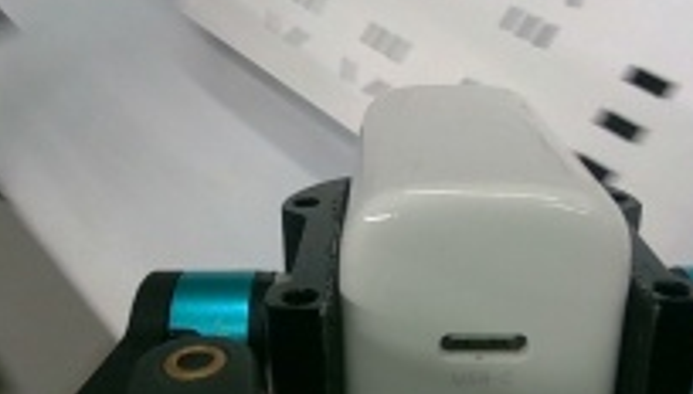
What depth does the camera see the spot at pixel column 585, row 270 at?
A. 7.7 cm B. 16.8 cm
A
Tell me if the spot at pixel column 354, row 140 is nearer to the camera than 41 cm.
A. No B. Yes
B
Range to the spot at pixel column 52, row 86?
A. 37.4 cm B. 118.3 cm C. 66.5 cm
A
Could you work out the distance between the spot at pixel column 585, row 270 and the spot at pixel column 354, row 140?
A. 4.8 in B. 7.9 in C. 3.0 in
B
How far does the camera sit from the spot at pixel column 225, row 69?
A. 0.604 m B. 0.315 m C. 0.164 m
B
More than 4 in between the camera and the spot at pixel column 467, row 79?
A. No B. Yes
B
